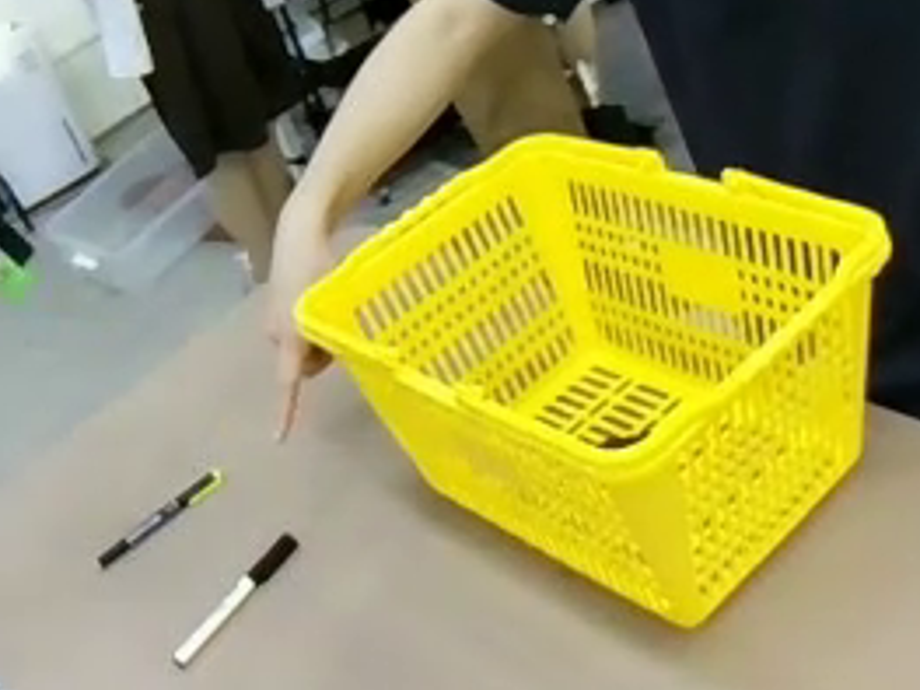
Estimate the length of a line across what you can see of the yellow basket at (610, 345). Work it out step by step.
Physical span ≈ 36.7 cm
Opposite edges: (405, 219), (851, 461)
Span in the image = √((851 - 405)² + (461 - 219)²) = 507 px
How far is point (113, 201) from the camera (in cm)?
381.6
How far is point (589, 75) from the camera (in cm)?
303.3
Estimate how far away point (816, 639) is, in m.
0.772
